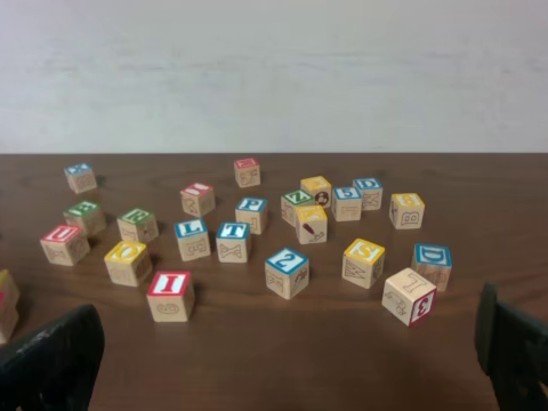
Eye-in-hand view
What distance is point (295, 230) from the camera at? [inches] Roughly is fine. Approx. 17 in.
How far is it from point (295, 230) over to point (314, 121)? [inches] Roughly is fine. Approx. 9 in.
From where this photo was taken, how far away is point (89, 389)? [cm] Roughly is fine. Approx. 9 cm.
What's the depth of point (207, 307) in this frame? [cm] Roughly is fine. Approx. 33 cm.
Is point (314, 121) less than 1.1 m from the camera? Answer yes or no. Yes.
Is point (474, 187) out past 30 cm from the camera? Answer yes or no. Yes.
